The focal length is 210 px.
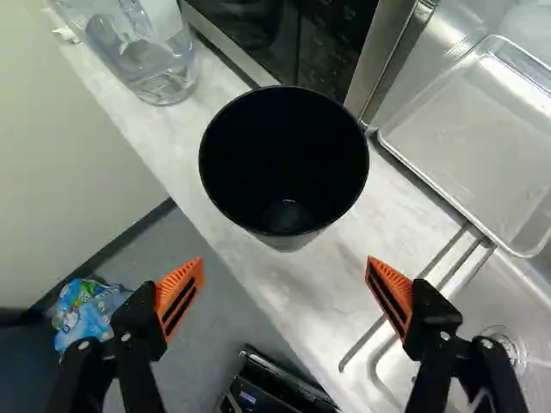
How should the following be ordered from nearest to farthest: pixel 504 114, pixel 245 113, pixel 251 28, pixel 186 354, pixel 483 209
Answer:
pixel 245 113
pixel 251 28
pixel 483 209
pixel 504 114
pixel 186 354

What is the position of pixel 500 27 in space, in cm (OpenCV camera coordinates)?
(35.3, -30.3, 30.0)

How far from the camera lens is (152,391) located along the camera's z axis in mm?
80

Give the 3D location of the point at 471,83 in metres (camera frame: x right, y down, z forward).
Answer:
(0.286, -0.198, 0.295)

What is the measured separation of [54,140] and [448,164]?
3.046ft

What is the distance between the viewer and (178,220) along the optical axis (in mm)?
1035

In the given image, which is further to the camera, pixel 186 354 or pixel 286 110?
pixel 186 354

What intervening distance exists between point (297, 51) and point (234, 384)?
88.6cm

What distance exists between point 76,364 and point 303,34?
260mm

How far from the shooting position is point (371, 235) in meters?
0.250

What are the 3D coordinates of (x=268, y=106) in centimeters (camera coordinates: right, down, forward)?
(-0.9, -6.8, 12.8)

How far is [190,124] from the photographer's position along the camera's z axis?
0.301m

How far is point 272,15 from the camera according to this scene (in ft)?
0.590

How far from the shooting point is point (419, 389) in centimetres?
8.0

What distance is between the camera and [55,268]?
3.140 ft

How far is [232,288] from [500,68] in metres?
1.042

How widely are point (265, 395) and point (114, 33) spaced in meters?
0.955

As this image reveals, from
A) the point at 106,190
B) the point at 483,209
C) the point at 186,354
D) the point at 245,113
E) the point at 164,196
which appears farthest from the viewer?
the point at 164,196

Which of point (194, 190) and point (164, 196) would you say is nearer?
point (194, 190)

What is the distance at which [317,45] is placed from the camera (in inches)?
6.57

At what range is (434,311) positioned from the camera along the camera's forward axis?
4.09 inches

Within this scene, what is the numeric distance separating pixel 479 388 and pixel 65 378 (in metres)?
0.185
